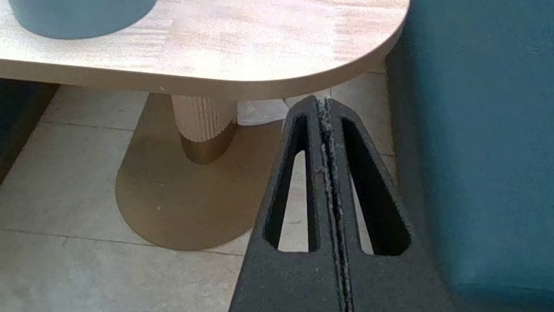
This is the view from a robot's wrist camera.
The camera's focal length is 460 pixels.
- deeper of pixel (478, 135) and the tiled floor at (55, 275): the tiled floor at (55, 275)
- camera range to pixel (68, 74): 33.2 cm
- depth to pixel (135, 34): 35.6 cm
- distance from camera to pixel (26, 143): 121.7 cm
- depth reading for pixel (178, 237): 106.5 cm
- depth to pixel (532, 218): 59.8 cm
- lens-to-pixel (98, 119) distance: 127.6 cm
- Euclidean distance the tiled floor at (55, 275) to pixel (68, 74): 80.5 cm
